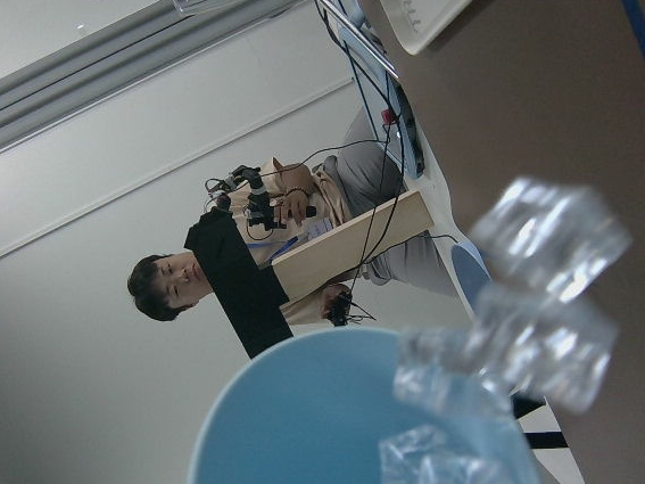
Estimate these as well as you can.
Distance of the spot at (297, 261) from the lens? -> Approx. 1260 mm.
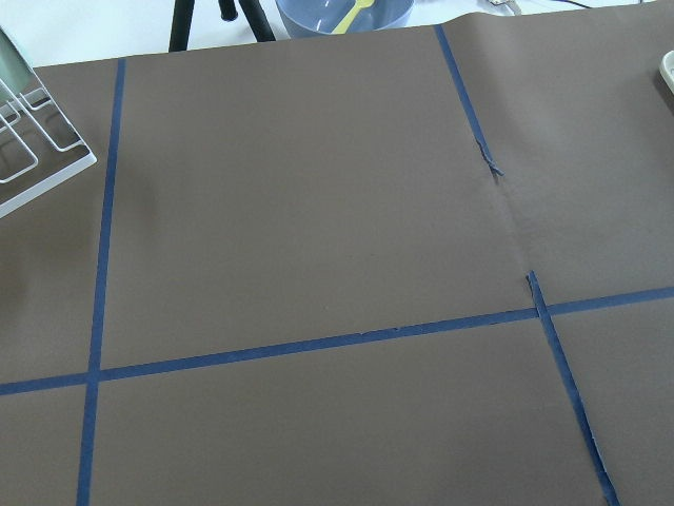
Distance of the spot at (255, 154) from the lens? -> Approx. 530 mm.
